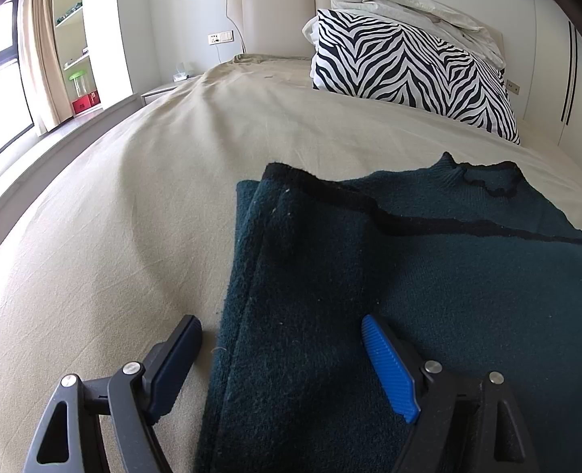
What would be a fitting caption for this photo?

A robot gripper reaches toward a dark garment spread on a bed.

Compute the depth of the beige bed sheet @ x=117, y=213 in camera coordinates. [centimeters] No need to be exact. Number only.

16

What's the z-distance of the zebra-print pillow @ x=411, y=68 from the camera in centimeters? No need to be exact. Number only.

42

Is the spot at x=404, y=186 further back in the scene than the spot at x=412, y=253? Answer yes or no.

Yes

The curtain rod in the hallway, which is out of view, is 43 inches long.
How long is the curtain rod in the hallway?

43 inches.

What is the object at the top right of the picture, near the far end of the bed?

It is a pillow with a black-and-white zebra print.

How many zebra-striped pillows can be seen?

One.

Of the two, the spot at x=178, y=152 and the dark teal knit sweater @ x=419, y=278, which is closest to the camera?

dark teal knit sweater @ x=419, y=278

